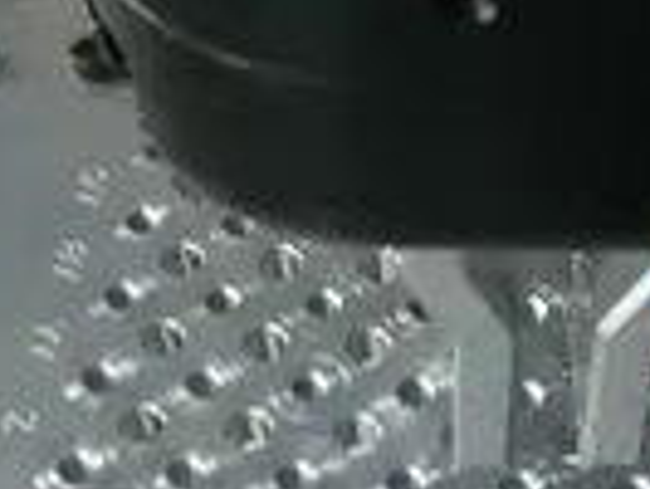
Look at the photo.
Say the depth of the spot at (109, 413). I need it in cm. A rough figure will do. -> 28
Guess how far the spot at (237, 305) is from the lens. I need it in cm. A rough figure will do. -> 29
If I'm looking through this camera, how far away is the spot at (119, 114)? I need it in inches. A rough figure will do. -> 13
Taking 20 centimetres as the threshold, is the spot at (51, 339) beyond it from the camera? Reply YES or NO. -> YES
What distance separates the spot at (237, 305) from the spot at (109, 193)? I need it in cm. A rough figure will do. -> 4
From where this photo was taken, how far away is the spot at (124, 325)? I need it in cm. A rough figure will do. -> 29
